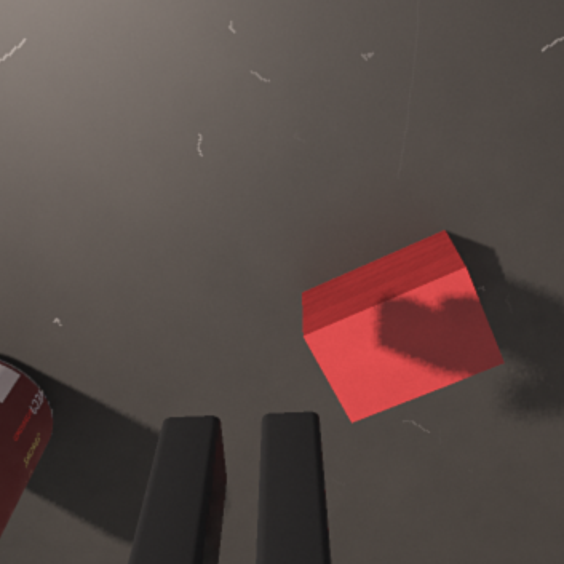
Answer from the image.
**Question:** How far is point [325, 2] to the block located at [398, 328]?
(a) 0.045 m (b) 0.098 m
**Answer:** b

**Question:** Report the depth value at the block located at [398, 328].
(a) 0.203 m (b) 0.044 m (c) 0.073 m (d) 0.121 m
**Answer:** a

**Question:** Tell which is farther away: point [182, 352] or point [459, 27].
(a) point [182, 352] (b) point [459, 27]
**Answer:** a

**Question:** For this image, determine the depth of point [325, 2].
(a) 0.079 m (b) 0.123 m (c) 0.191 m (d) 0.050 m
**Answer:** c

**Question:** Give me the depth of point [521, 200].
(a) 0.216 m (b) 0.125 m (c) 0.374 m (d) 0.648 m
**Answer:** a

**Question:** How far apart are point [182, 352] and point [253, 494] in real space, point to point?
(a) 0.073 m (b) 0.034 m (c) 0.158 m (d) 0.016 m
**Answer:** a

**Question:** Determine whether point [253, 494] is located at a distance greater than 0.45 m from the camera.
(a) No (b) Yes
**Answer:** a

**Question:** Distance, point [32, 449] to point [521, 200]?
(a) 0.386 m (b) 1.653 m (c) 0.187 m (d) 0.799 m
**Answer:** c

